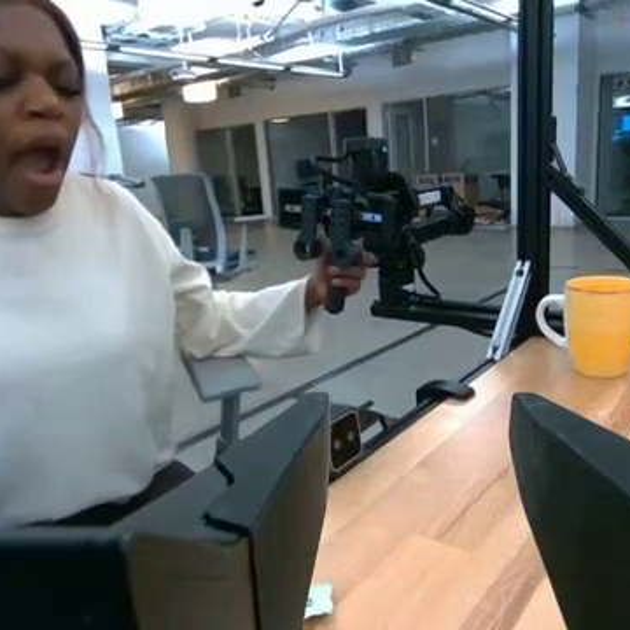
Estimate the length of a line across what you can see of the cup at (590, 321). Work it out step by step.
Physical span ≈ 11.3 cm
Opposite edges: (590, 277), (590, 375)
Span in pixels = 375 − 277 = 98 px
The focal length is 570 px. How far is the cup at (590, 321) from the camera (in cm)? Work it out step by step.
Distance = focal length × physical span / span in pixels = 570 × 11.3 / 98 = 65.7 cm
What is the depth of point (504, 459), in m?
0.480
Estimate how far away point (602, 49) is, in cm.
473.5
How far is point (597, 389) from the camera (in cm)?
60.8
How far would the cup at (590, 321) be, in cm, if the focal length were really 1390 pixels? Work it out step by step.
Distance = focal length × physical span / span in pixels = 1390 × 11.3 / 98 = 160.3 cm
